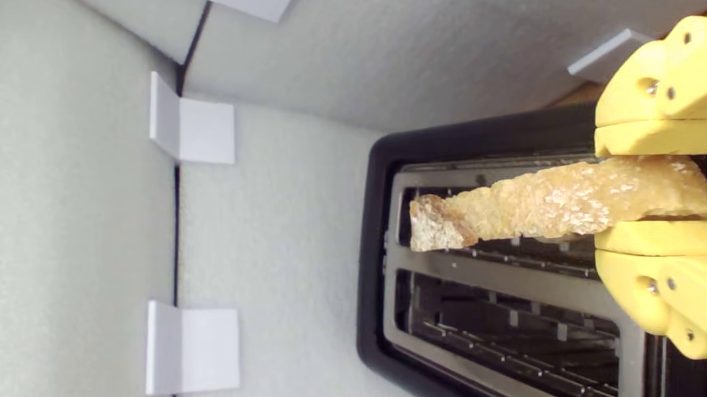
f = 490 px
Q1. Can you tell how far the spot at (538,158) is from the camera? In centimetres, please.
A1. 34.7 cm

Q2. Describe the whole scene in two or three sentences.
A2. A yellow gripper holds a piece of bread, seen edge-on, above a black and silver toaster with two long slots. The toaster sits in a space with plain pale grey panels around it. White brackets are fixed along the seams between the panels.

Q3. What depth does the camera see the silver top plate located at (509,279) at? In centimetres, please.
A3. 34.5 cm

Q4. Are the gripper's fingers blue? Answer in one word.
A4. No

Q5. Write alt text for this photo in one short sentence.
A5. Yellow gripper fingers hold a slice of bread over a two-slot toaster.

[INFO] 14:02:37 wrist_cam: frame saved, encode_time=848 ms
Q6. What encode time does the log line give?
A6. 848 ms

